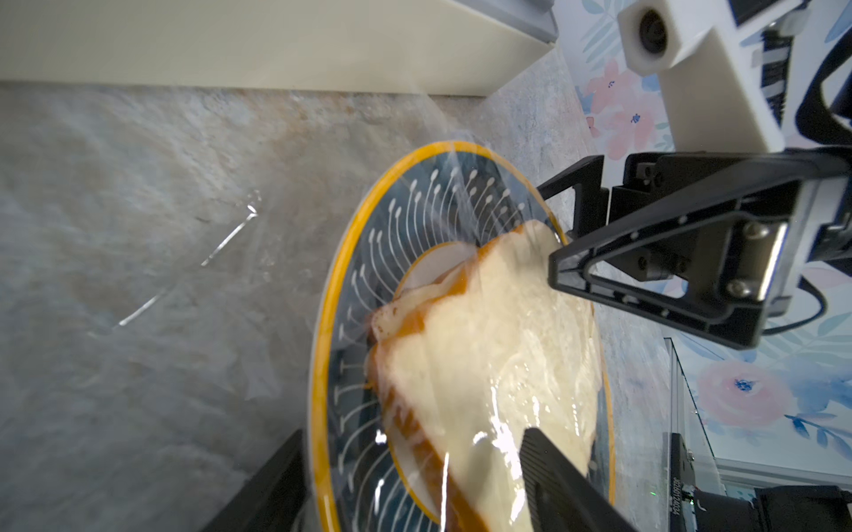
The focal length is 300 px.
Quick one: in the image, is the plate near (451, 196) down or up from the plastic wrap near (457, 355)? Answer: up
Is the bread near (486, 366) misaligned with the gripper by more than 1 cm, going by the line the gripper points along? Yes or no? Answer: yes
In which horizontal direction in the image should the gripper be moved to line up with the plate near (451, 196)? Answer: right
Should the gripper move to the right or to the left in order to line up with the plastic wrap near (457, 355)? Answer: right
